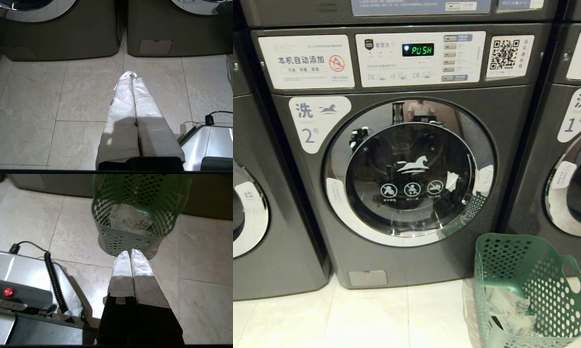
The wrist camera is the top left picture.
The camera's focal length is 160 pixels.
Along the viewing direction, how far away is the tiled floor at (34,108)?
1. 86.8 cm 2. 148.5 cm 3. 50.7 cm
1.

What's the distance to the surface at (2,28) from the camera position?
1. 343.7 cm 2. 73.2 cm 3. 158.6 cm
2.

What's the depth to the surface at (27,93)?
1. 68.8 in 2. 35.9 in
2.

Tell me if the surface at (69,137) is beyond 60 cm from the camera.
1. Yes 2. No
1.

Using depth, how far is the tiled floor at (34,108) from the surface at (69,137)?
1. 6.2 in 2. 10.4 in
2.

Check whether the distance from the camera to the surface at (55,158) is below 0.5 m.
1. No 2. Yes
1.

